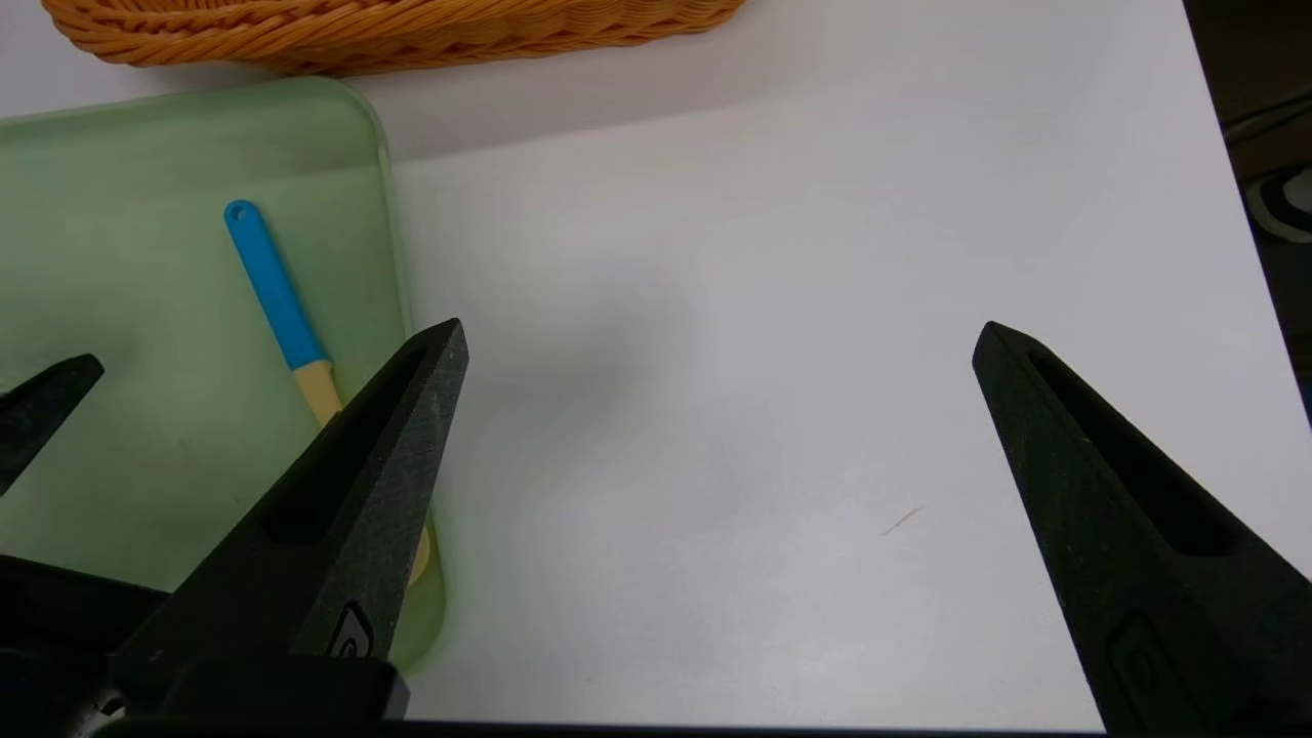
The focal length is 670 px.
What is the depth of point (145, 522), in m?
0.284
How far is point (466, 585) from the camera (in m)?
0.288
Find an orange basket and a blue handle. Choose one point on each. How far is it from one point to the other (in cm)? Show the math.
Orange basket: pixel (308, 37), depth: about 23.2 cm
Blue handle: pixel (302, 352), depth: about 28.3 cm
Gap in the image plane: about 11.3 cm
Depth gap = 28.3 - 23.2 = 5.1 cm
Total distance = sqrt(gap in the image plane^2 + depth gap^2) = sqrt(11.3^2 + 5.1^2) = 12.4 cm
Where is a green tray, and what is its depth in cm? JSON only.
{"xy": [125, 288], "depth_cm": 29.6}
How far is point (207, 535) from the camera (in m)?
0.284
